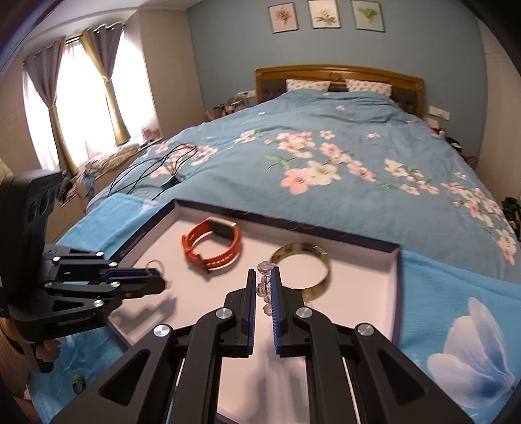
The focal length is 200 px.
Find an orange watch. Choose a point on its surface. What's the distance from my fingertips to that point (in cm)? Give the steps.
Where the fingertips would meet: pixel (263, 281), depth ≈ 12.9 cm
Orange watch: pixel (225, 228), depth ≈ 22.6 cm
Ahead = object depth - fingertip depth = 22.6 - 12.9 = 9.7 cm
Right of the fingertips ≈ -4.3 cm
Down from the fingertips ≈ -3.3 cm
Straight-line distance = sqrt(ahead^2 + right^2 + down^2) = sqrt(9.7^2 + (-4.3)^2 + (-3.3)^2) = 11.1 cm
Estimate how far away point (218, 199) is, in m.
0.442
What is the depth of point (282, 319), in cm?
7.3
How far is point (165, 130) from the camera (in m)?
2.067
